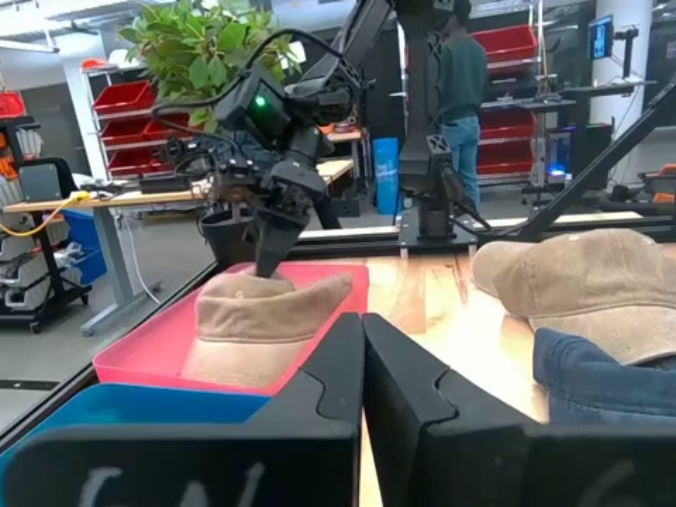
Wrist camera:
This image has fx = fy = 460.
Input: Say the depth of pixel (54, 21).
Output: approximately 458.7 cm
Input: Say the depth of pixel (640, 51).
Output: approximately 357.5 cm
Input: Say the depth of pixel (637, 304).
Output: approximately 43.4 cm
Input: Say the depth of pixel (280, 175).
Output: approximately 45.3 cm
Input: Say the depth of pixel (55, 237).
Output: approximately 290.7 cm
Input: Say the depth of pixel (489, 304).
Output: approximately 56.5 cm
